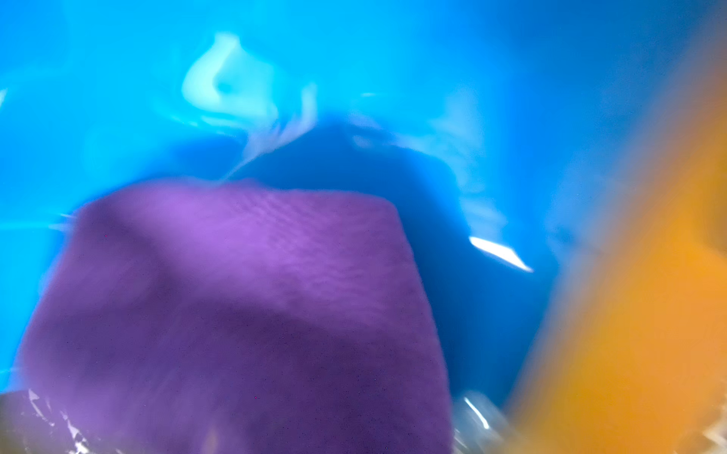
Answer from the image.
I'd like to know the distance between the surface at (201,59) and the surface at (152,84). 2.1 cm
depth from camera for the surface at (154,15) 8.4 cm
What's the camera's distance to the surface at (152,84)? 9.2 cm
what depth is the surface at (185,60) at 8.9 cm
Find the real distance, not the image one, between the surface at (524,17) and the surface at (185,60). 11.0 cm
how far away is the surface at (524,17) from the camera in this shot 7.5 cm
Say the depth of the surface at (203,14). 8.2 cm
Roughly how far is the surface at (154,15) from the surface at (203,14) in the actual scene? 1.7 cm
